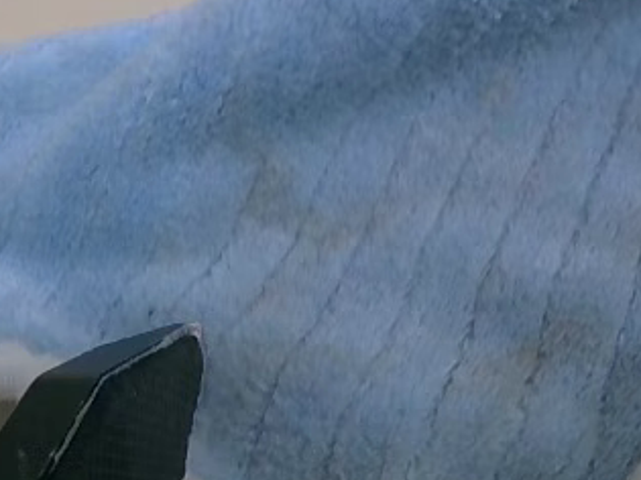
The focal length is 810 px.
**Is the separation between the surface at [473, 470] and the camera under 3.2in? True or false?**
False.

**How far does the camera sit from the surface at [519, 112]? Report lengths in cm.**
13.8

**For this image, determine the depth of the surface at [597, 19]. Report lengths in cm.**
14.1

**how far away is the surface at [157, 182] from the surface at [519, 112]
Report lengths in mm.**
62

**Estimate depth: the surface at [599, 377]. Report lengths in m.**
0.111

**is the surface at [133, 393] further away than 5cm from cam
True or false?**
True.

